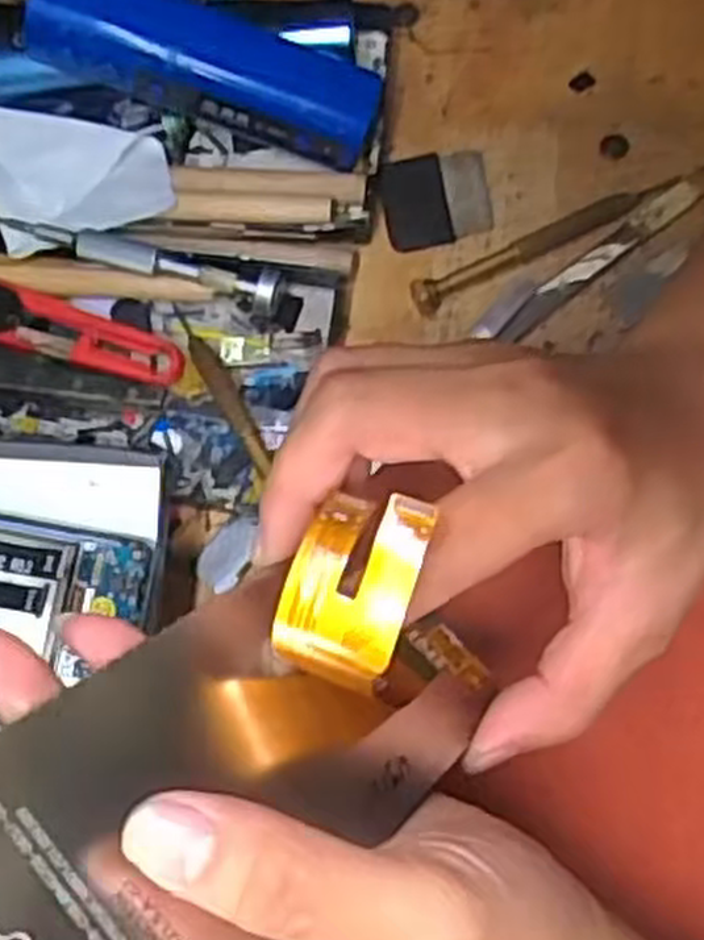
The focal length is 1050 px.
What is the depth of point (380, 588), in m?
0.241
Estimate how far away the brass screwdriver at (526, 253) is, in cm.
41.4
